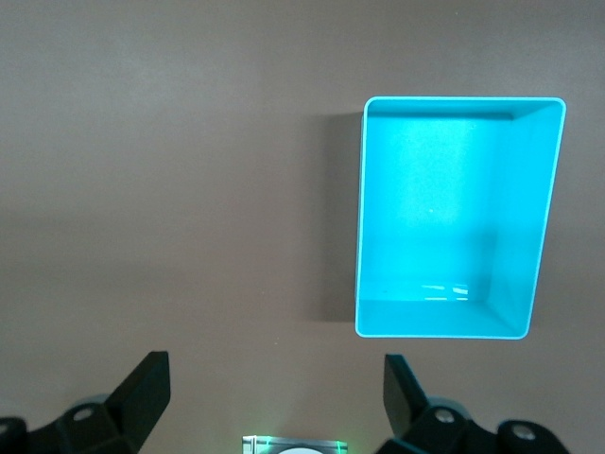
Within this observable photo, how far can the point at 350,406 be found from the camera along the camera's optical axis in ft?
2.158

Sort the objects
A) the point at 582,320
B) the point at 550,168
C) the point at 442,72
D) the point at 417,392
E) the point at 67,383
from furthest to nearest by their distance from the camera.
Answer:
the point at 67,383 → the point at 582,320 → the point at 442,72 → the point at 550,168 → the point at 417,392

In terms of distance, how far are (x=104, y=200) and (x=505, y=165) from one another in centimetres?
62.5

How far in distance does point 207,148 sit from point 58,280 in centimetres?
35.0

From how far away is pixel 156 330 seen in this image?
24.99 inches

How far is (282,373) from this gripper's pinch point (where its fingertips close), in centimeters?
52.2

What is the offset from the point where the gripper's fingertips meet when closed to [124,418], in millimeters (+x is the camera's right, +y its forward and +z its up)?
(-46, -50, 0)

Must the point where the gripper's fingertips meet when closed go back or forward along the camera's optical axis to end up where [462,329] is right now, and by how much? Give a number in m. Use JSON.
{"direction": "forward", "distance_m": 0.352}

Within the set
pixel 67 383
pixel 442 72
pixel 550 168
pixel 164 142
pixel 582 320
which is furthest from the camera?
pixel 67 383

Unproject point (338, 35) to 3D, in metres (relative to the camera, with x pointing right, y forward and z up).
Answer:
(0.048, 0.516, 0.274)

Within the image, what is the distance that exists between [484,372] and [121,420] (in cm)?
66.7

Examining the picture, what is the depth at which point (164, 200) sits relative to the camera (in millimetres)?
580

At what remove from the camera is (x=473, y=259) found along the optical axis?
58.4 centimetres

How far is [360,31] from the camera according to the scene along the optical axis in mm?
514

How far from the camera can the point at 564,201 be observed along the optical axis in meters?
0.560

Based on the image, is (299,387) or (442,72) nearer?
(442,72)

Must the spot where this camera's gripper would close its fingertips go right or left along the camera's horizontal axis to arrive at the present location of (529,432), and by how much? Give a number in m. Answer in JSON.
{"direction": "right", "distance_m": 0.069}

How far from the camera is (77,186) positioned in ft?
1.900

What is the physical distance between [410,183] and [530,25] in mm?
269

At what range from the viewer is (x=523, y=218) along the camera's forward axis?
1.644 feet

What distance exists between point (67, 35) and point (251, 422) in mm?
701

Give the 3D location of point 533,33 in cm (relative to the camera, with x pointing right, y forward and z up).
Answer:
(32.1, 50.7, 27.3)

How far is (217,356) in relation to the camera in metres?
0.643

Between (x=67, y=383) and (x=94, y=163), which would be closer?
(x=94, y=163)

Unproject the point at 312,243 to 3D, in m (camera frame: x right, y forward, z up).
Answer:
(0.012, 0.589, -0.024)

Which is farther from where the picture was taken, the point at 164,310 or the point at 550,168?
the point at 164,310

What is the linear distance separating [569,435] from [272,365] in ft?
1.811
